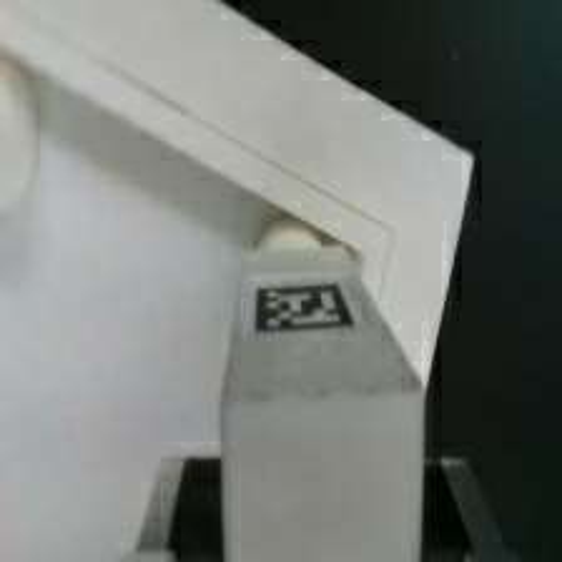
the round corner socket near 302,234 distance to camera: 12.9 centimeters
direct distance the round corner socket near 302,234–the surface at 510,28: 9.3 centimeters
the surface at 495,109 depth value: 15.2 centimeters
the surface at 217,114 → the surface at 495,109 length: 10.6 centimeters
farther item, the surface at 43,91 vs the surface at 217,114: The surface at 43,91
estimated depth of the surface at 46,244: 15.0 centimeters
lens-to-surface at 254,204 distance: 15.1 centimeters
